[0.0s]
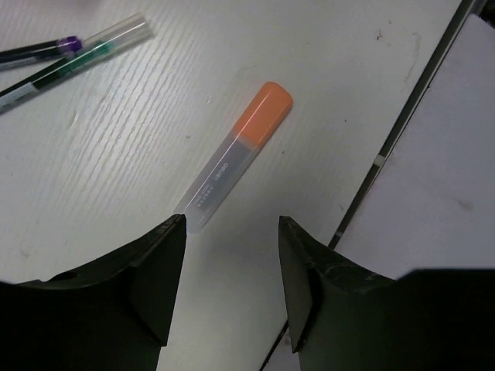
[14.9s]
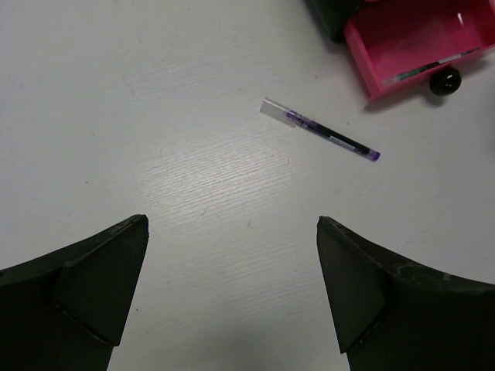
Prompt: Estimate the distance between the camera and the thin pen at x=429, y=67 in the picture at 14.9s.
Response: 33.8 cm.

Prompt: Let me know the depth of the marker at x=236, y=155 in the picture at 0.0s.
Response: 20.7 cm.

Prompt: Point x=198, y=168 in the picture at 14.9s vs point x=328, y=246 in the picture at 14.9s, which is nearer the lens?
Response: Point x=328, y=246 in the picture at 14.9s.

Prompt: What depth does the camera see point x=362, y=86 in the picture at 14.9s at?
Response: 35.4 cm.

